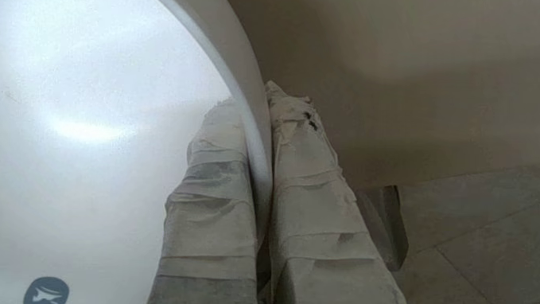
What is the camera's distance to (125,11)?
0.126m

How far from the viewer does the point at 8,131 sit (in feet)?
0.465

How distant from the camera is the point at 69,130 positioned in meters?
0.149

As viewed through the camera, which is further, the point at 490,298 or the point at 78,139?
the point at 490,298

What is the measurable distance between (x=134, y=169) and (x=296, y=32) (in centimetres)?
6.2

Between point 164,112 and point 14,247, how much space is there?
2.24 inches

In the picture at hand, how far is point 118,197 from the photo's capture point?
153mm

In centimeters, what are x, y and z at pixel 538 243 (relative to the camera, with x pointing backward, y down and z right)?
(-138.0, 23.2, 67.5)

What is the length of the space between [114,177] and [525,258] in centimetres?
146.8

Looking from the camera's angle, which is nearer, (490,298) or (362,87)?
(362,87)

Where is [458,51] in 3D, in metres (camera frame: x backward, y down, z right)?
(-0.133, -0.025, 0.047)

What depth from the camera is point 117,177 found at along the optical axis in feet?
0.501

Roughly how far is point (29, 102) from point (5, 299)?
0.055 metres

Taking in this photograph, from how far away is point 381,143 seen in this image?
15.3cm

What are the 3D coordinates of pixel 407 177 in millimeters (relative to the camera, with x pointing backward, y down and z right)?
(-160, 8, 41)

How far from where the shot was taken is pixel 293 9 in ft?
0.437

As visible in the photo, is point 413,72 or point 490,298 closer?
point 413,72

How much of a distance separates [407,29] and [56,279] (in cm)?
11.5

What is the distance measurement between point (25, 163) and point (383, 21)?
108 millimetres

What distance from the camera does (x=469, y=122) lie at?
14.6 cm

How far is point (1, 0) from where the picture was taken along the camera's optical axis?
0.122m
